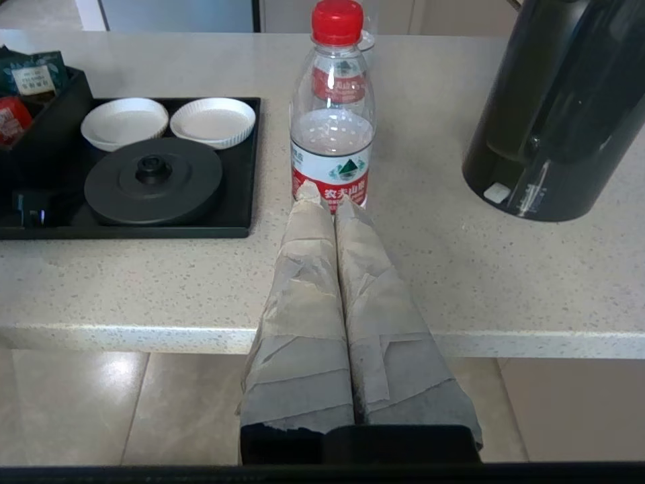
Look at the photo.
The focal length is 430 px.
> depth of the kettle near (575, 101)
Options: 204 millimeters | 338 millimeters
338 millimeters
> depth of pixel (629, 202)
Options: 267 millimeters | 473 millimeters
473 millimeters
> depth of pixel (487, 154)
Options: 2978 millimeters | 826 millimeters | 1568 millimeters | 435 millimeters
435 millimeters
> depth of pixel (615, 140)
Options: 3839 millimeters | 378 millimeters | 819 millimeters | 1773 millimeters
378 millimeters
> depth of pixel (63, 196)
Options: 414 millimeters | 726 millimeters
414 millimeters
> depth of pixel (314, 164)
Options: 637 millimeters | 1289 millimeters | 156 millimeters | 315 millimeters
315 millimeters
